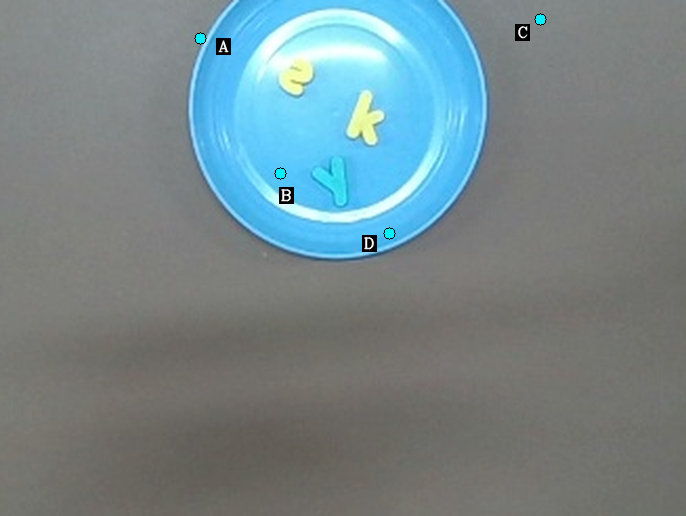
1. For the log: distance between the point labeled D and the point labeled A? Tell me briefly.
Roughly 0.186 m in a straight line.
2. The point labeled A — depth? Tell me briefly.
Around 0.552 m.
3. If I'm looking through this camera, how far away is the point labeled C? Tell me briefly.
0.568 m or so.
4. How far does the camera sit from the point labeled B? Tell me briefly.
It's roughly 0.561 m from the lens.
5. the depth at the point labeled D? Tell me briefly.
Looks like 0.564 m.
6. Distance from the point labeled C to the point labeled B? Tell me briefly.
roughly 0.207 m
